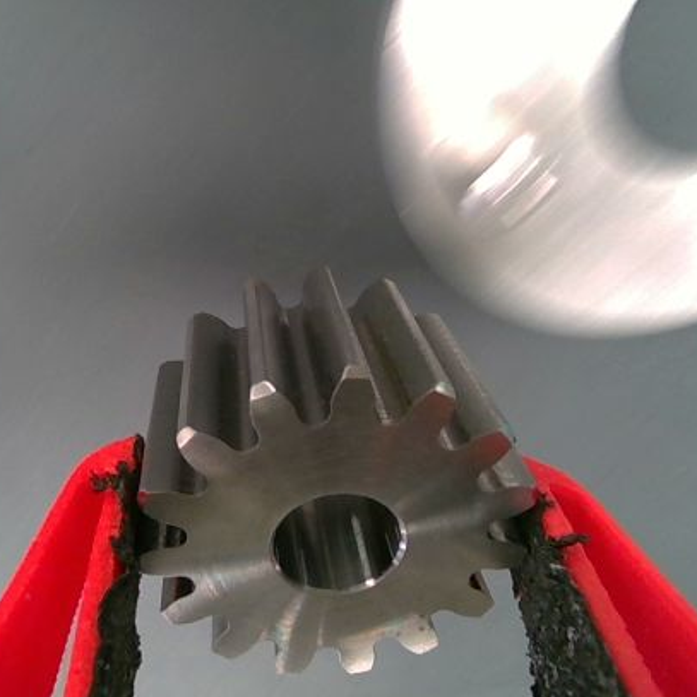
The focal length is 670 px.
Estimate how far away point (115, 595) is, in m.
0.070
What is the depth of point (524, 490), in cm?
7.8
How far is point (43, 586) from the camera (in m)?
0.068
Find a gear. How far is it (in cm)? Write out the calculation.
Pixel: (334, 475)
Edge pixels: (148, 443), (526, 508)
Size in the image = √((526 − 148)² + (508 − 443)²) = 384 px
Actual size ≈ 4.6 cm
Distance from the camera = focal length × actual size ÷ size in the image = 670 × 4.6 ÷ 384 = 8.0 cm
